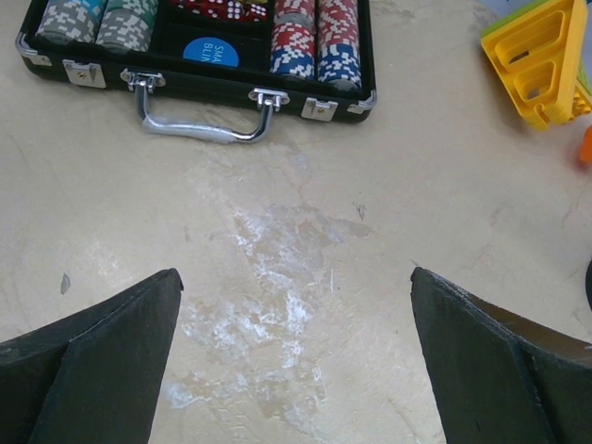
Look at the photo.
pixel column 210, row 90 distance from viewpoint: 13.8 inches
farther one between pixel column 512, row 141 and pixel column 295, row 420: pixel column 512, row 141
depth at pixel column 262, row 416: 11.0 inches
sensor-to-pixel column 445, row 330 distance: 4.5 inches
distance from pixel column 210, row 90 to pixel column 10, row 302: 8.6 inches
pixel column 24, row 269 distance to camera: 11.3 inches
